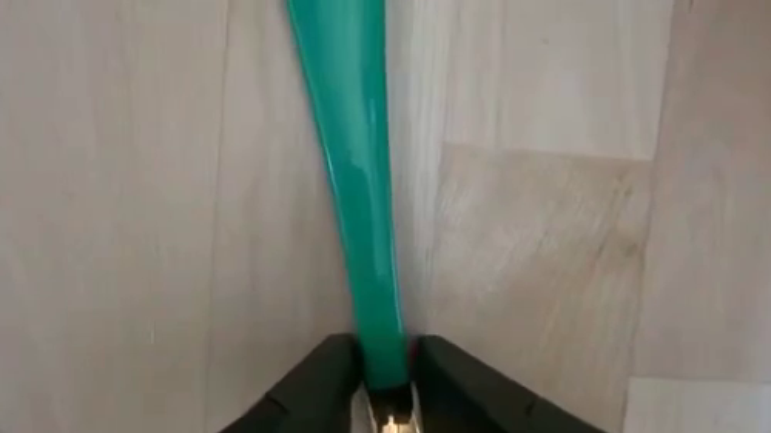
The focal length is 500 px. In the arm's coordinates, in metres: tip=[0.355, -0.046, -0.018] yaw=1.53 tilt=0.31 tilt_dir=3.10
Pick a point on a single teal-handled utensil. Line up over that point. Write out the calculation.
Single teal-handled utensil: pixel (363, 230)
Spot straight below the gripper: (384, 358)
Gap right in the image ≈ -0.006 m
Gap up in the image ≈ 0.027 m
Image right, in the arm's axes = (cos(yaw), sin(yaw)) = (cos(1.53), sin(1.53)) = (0.041, 0.999)
Image up, in the arm's axes = (-sin(yaw), cos(yaw)) = (-0.999, 0.041)
Move = gap right * image right + gap up * image up = -0.006 * (0.041, 0.999) + 0.027 * (-0.999, 0.041) = (-0.027, -0.005) m
Goal = tip + move = (0.355, -0.046) + (-0.027, -0.005) = (0.328, -0.051) m
Distance to move = sqrt((-0.027)^2 + (-0.005)^2) = 0.027 m
Lined up before moving (within 0.02 m)? 0.027 >= 0.02, so no
